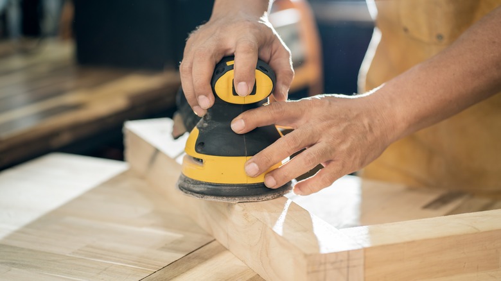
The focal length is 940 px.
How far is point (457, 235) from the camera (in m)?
0.937
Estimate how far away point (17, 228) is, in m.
1.113
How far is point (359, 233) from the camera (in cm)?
94.8
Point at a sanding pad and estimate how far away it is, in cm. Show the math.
Pixel: (230, 190)
Edges: (177, 187), (288, 192)
Size in the image = √((288 - 177)² + (192 - 187)²) = 111 px
Actual size ≈ 12.2 cm
Depth = focal length · actual size / size in the image = 940 · 12.2 / 111 = 103.3 cm
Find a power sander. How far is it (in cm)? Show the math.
Pixel: (228, 146)
Edges: (218, 200), (258, 60)
Size in the image = √((258 - 218)² + (200 - 60)²) = 146 px
Actual size ≈ 16.0 cm
Depth = focal length · actual size / size in the image = 940 · 16.0 / 146 = 103.0 cm
